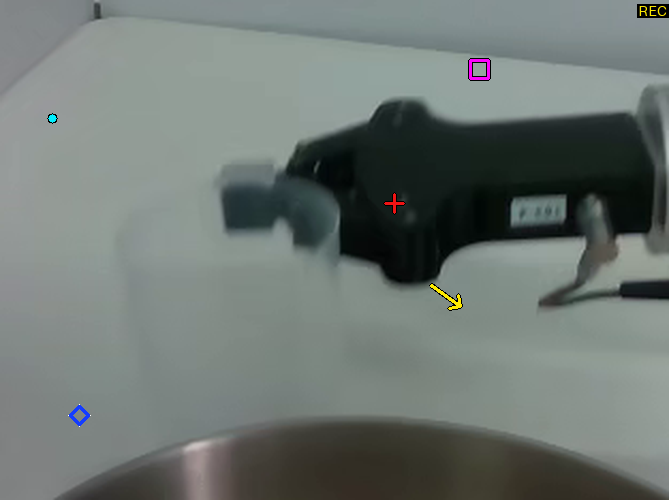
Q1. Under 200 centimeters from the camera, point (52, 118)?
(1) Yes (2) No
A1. (1)

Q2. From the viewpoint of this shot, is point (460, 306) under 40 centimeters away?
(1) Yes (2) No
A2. (2)

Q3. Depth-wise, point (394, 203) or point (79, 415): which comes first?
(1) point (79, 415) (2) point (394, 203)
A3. (2)

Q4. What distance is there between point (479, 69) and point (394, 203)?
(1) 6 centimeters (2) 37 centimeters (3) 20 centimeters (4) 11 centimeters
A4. (2)

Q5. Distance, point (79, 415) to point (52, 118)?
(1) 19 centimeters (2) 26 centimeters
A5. (2)

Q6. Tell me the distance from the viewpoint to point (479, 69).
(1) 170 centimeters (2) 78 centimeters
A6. (2)

